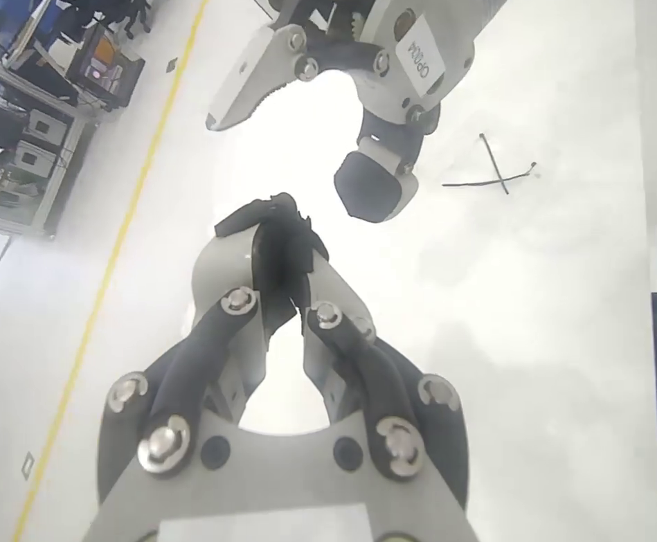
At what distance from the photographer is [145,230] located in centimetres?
186.0

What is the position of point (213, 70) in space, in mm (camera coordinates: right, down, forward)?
(-794, -1382, 1877)

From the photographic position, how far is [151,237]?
181.4 centimetres

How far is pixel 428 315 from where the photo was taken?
15.25 inches

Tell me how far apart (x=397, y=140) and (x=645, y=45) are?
37.7 centimetres

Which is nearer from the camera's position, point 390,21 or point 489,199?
point 390,21

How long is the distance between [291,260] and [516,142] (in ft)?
1.24

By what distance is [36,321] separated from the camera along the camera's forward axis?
7.360 ft

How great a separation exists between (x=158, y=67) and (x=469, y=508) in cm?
309.9

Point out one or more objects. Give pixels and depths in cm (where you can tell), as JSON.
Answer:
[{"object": "zip ties", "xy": [498, 179]}, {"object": "table", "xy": [585, 77], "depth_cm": 35.9}]

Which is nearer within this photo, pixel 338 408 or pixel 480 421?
pixel 338 408

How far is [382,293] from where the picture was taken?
1.360 feet

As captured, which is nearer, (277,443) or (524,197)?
(277,443)

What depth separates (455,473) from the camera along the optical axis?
71 mm

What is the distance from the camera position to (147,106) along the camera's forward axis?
216.9 centimetres

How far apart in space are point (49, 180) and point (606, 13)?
347.5 cm

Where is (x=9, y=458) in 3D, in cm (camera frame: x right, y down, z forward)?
(-216.6, 126.0, 196.2)

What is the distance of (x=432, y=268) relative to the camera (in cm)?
39.5
